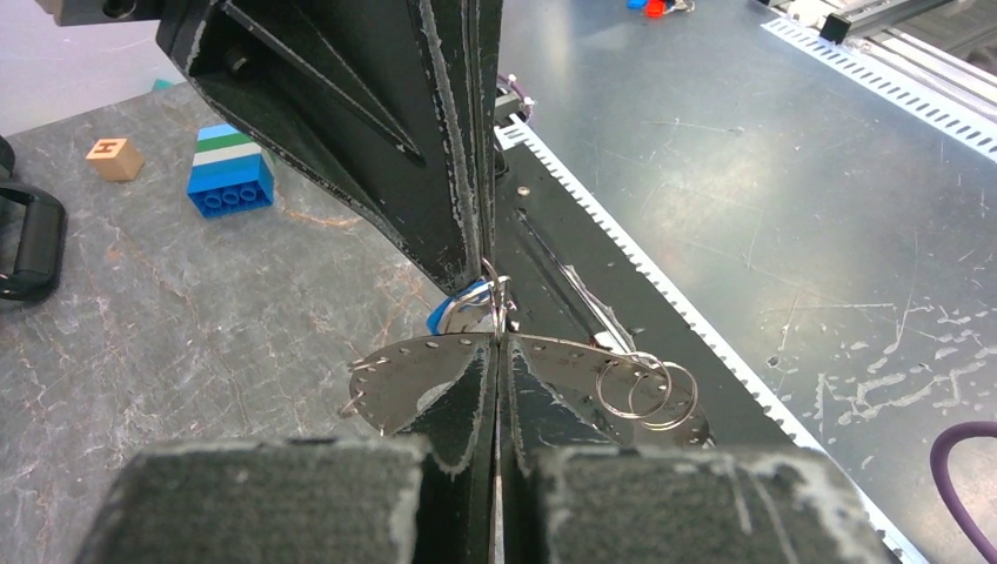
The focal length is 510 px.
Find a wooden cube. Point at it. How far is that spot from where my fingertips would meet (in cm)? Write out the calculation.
Where the fingertips would meet: at (499, 347), depth ≈ 14.9 cm
Wooden cube: at (115, 158), depth ≈ 49.1 cm
Ahead = object depth - fingertip depth = 49.1 - 14.9 = 34.2 cm
Right of the fingertips ≈ -37.9 cm
Down from the fingertips ≈ -14.1 cm
Distance = √(ahead² + right² + down²) = √(34.2² + (-37.9)² + (-14.1)²) = 53.0 cm
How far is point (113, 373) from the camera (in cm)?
38.2
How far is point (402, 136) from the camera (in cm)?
11.2
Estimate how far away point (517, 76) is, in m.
0.57
